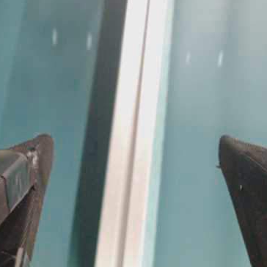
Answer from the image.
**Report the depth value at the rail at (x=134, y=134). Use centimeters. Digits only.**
36.5

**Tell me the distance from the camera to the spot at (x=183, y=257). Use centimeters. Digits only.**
36.6

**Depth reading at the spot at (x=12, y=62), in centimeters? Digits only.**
40.6

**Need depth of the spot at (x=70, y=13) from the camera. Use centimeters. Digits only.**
42.5

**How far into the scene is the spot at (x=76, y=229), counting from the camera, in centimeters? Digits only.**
36.7

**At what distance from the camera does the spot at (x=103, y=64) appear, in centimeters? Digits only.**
40.9

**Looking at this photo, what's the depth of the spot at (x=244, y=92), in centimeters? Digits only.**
41.2

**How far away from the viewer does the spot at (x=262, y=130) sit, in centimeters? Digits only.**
39.9

